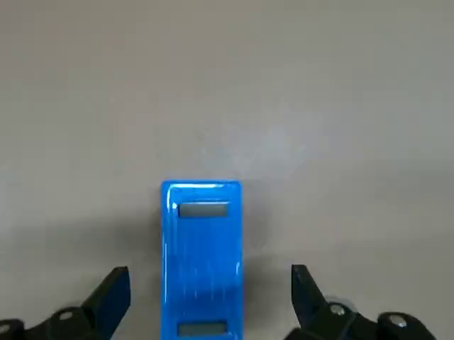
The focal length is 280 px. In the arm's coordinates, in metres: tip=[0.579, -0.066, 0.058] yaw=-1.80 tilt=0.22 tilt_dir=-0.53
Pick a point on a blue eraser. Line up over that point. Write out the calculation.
Blue eraser: pixel (202, 263)
Going straight down, the gripper lands at: (212, 261)
Error right in the image ≈ -0.006 m
Error up in the image ≈ -0.001 m
Image right, in the arm's axes = (cos(yaw), sin(yaw)) = (cos(-1.80), sin(-1.80)) = (-0.227, -0.974)
Image up, in the arm's axes = (-sin(yaw), cos(yaw)) = (0.974, -0.227)
Move = error right × image right + error up × image up = -0.006 × (-0.227, -0.974) + (-0.001) × (0.974, -0.227) = (0.000, 0.006) m
Target = tip + move = (0.579, -0.066) + (0.000, 0.006) = (0.579, -0.060) m
Distance to move = √(0.000² + 0.006²) = 0.006 m
Lined up to begin with (within 0.02 m)? 0.006 < 0.02, so yes
